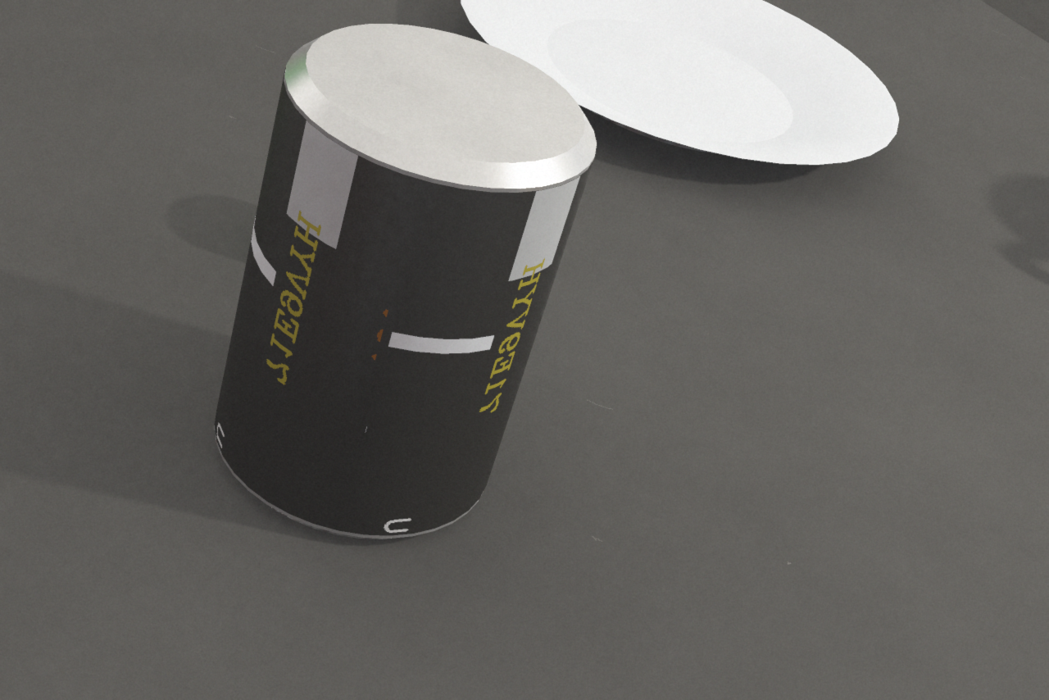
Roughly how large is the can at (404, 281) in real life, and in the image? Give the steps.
Physical size ≈ 12.6 cm
Endpoints: (353, 537), (455, 34)
Size in the image = √((455 − 353)² + (537 − 34)²) = 513 px
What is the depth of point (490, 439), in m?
0.395
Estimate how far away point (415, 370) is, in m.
0.363
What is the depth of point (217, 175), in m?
0.524
